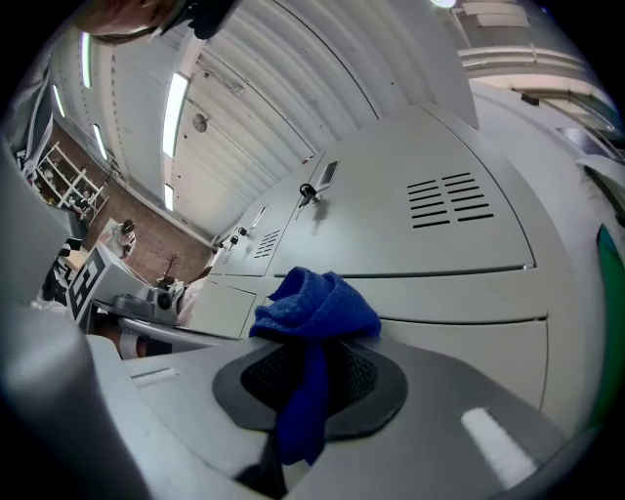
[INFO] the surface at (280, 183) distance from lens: 0.570 m.
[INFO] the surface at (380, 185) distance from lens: 0.164 m.
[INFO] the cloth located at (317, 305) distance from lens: 0.066 m.
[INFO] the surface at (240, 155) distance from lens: 1.658 m.
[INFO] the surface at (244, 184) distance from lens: 2.109 m.
